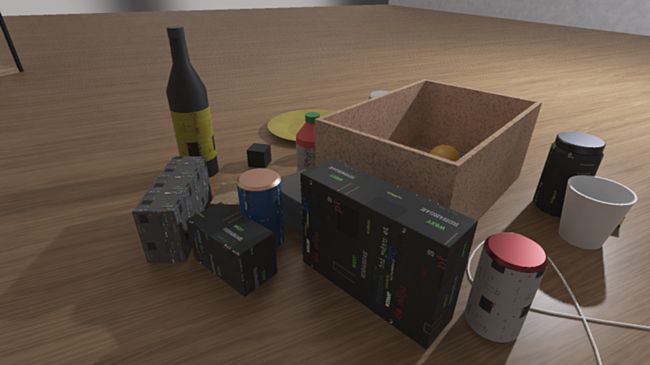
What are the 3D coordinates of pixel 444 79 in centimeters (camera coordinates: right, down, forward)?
(51.0, -44.2, 155.6)

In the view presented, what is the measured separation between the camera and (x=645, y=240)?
0.613 meters

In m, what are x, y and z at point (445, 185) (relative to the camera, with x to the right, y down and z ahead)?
(0.166, 0.004, 0.500)

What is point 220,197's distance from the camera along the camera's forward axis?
67.8 centimetres

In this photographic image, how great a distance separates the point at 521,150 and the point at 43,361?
32.73 inches

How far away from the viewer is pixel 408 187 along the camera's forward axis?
0.544 meters

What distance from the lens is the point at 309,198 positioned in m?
0.491

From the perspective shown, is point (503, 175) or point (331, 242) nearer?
point (331, 242)

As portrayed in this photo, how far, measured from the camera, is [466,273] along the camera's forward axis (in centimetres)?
54.3

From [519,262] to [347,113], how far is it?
39.7 centimetres

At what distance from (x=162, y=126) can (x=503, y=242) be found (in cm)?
96.0

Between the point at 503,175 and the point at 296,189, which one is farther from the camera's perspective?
the point at 503,175

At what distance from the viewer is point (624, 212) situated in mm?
546

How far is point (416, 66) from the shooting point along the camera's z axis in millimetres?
1774

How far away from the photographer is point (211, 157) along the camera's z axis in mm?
780

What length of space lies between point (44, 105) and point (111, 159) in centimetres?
59.1

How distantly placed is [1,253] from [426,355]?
65.3 centimetres

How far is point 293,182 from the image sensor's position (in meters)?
0.643

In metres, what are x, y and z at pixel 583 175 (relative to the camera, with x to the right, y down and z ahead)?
(0.435, -0.012, 0.612)

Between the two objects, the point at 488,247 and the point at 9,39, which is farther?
the point at 9,39

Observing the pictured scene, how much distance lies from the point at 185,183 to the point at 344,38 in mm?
2244

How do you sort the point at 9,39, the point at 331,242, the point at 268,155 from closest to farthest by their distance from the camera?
the point at 331,242 → the point at 268,155 → the point at 9,39

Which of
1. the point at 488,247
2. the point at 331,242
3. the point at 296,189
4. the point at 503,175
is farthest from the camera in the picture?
the point at 503,175
